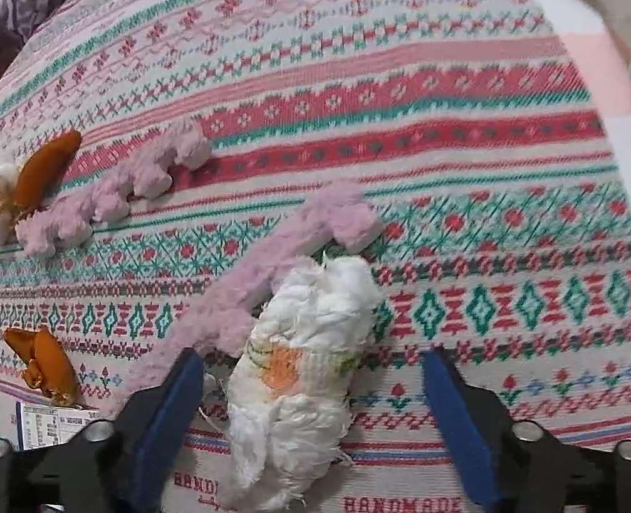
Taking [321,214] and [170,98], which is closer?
[321,214]

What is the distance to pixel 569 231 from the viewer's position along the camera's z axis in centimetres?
11.6

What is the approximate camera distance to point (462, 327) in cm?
12.1

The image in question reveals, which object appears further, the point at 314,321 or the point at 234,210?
the point at 234,210

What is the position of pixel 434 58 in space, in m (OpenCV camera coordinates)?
(0.054, -0.090, 0.154)

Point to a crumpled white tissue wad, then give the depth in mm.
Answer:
(302, 380), 106 mm

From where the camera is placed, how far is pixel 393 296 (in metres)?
0.13

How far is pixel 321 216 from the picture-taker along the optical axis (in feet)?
0.46

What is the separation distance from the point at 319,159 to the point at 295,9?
0.353ft

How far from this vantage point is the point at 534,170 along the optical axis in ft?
0.42

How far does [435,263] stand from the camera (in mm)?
129

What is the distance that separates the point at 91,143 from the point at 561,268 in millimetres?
259

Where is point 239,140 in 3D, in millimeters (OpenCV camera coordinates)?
(-35, -54, 171)

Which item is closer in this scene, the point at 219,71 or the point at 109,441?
the point at 109,441

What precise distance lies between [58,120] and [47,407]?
0.21 m

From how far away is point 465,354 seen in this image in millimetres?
117

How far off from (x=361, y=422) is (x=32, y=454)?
0.333ft

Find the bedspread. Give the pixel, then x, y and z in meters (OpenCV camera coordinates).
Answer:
(376, 37), at (0.030, -0.108, 0.167)

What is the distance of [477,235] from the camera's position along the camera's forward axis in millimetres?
127

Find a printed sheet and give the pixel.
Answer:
[55,421]
